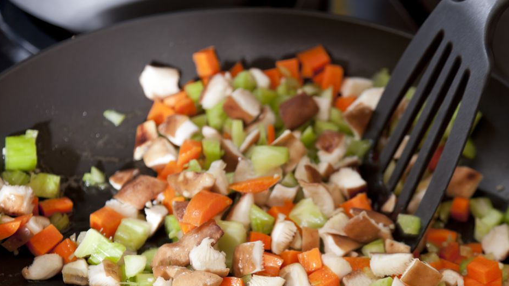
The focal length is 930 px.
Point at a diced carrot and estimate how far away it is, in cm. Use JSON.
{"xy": [205, 207], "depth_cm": 38.4}
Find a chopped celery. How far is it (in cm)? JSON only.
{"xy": [98, 248], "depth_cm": 38.3}
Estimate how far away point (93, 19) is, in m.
0.437
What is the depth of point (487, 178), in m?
0.435
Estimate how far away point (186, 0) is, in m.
0.455
